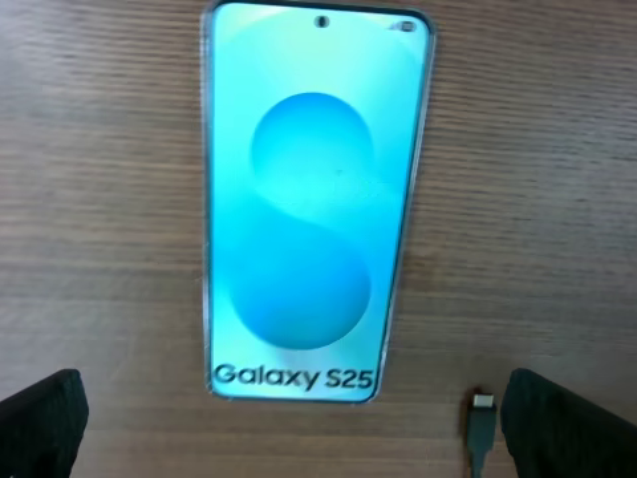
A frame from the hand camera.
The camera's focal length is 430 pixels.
The gap between the jaw tips and the phone @ 316,67 is about 10.0 cm.
